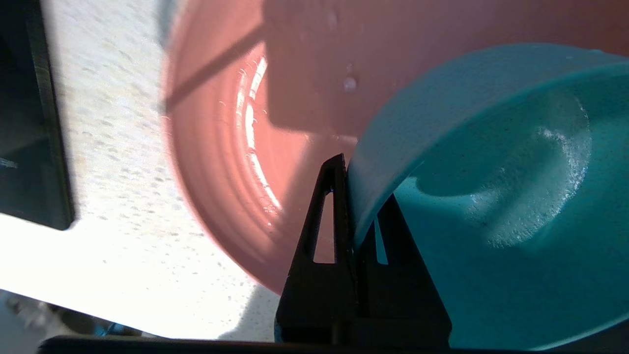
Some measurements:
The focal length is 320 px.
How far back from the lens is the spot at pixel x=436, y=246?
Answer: Estimated at 18.1 centimeters.
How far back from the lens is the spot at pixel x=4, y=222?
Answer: Estimated at 21.5 centimeters.
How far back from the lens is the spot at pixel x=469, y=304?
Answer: Estimated at 17.2 centimeters.
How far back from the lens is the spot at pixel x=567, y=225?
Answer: Estimated at 16.8 centimeters.
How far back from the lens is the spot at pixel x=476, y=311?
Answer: Estimated at 17.0 centimeters.
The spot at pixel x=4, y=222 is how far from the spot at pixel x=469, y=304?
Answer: Around 30.0 centimeters.
